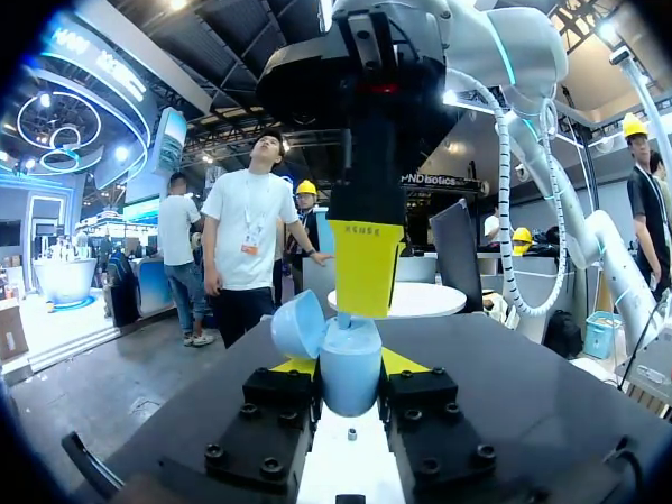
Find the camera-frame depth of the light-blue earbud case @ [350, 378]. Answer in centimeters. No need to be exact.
From where the picture was taken, the light-blue earbud case @ [350, 378] is about 8 centimeters away.
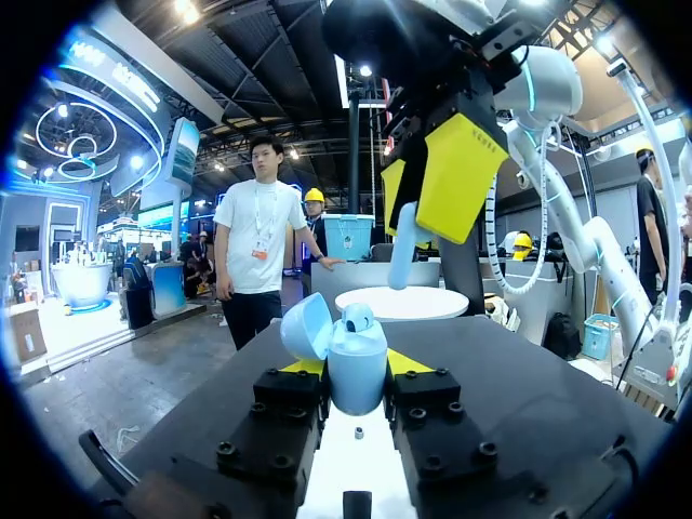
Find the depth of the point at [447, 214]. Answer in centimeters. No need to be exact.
From where the picture was taken, the point at [447, 214] is about 7 centimeters away.
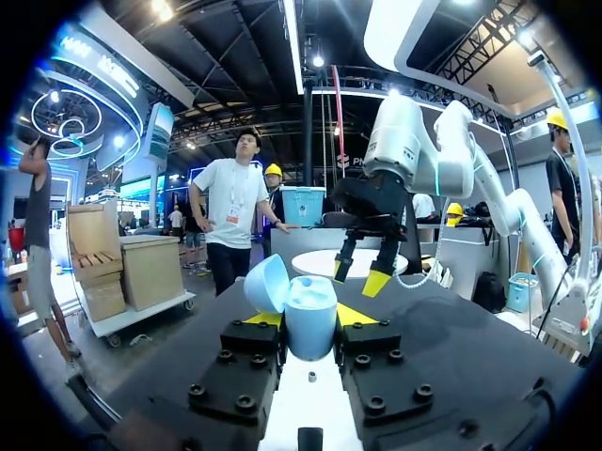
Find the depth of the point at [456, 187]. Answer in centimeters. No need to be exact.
From where the picture was taken, the point at [456, 187] is about 30 centimeters away.
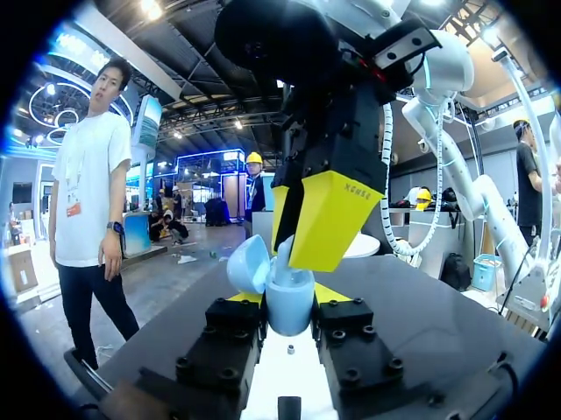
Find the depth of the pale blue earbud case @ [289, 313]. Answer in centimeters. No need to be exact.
From where the picture was taken, the pale blue earbud case @ [289, 313] is about 7 centimeters away.
